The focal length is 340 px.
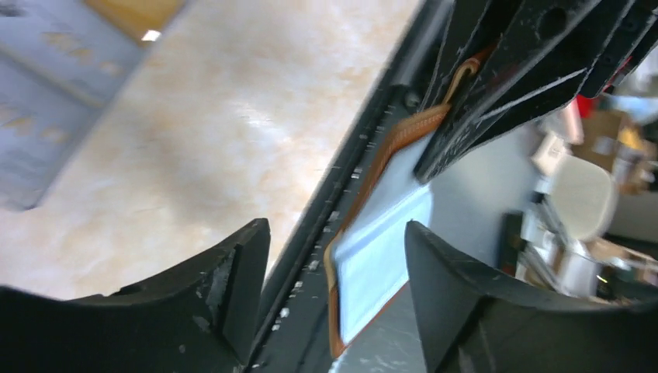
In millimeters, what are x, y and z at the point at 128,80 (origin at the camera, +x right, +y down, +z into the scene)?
(-164, -84, 264)

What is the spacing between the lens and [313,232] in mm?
405

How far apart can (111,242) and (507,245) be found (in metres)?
0.70

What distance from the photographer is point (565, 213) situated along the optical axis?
123.2 centimetres

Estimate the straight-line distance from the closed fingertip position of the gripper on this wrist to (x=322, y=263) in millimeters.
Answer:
274

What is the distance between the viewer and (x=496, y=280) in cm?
8.2

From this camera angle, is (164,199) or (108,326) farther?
(164,199)

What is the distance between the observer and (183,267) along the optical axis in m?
0.09

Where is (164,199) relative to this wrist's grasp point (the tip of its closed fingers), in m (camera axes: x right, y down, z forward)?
(-0.149, -0.008, 0.144)

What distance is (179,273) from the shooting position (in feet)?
0.28

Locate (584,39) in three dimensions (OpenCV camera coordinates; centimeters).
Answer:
(9.2, -5.4, 12.2)

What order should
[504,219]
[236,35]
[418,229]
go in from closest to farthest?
[418,229] → [236,35] → [504,219]

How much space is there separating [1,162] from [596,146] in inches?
136.90

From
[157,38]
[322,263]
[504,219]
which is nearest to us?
[157,38]

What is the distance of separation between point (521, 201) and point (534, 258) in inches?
5.93

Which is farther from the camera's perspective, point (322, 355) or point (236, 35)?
point (322, 355)

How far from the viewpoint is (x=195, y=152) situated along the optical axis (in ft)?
1.00

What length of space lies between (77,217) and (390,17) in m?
0.41

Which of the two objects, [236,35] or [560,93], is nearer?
[560,93]

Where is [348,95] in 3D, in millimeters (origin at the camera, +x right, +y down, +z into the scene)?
(17, -112, 411)

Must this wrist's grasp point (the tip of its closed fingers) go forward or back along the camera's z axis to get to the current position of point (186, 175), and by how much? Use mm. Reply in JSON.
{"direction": "forward", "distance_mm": 154}

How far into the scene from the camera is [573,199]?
124.7 centimetres

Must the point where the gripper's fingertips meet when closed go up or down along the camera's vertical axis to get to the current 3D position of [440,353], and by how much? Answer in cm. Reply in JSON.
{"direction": "down", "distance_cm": 2.9}

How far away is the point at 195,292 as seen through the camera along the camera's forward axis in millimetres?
74

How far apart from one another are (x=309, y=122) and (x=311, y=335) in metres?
0.26

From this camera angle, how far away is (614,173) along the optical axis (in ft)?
8.53

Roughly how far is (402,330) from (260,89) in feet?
1.36
